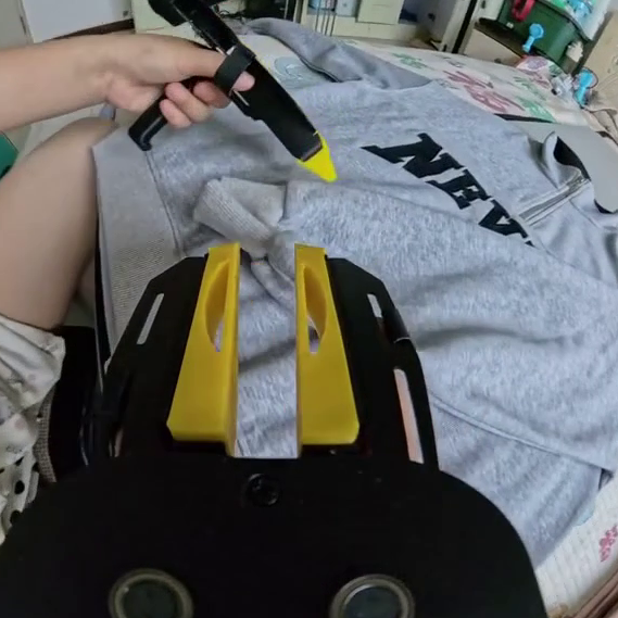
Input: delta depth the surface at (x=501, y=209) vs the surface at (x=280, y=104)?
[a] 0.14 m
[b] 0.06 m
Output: [a] 0.14 m
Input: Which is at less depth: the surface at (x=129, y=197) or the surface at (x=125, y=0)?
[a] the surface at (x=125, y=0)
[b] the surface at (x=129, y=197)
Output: [b] the surface at (x=129, y=197)
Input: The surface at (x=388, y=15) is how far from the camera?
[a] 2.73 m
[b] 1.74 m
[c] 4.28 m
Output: [b] 1.74 m
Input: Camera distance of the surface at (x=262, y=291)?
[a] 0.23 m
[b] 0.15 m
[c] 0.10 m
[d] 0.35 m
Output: [a] 0.23 m
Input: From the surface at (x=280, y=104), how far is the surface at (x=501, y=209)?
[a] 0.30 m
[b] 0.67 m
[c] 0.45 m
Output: [a] 0.30 m
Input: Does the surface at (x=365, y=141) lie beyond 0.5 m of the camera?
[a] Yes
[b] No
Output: [b] No
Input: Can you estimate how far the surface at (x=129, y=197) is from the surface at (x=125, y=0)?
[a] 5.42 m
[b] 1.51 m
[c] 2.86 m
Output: [c] 2.86 m
